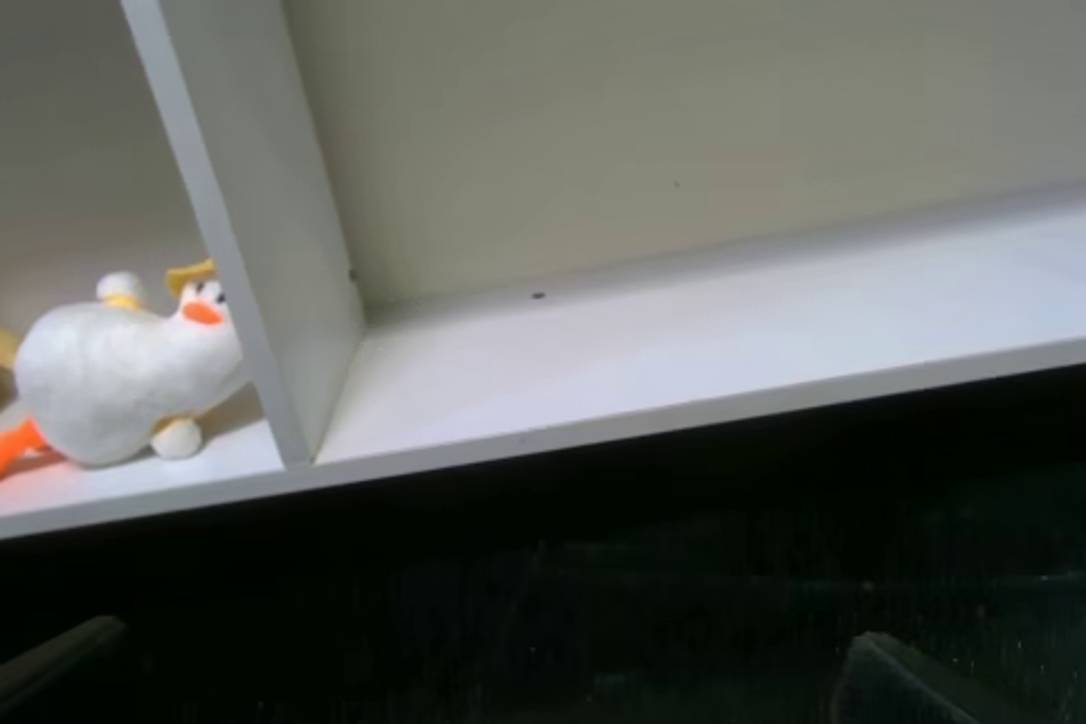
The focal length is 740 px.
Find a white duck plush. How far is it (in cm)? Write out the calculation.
Location: (124, 372)
Opposite edges: (70, 306), (96, 463)
Apparent span = √((96 − 70)² + (463 − 306)²) = 159 px
Real span ≈ 7.2 cm
Depth = focal length × real span ÷ apparent span = 740 × 7.2 ÷ 159 = 33.5 cm
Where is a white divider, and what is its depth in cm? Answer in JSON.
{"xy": [214, 46], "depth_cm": 28.2}
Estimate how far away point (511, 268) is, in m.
0.47
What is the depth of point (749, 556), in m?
0.34
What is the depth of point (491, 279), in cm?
47.4
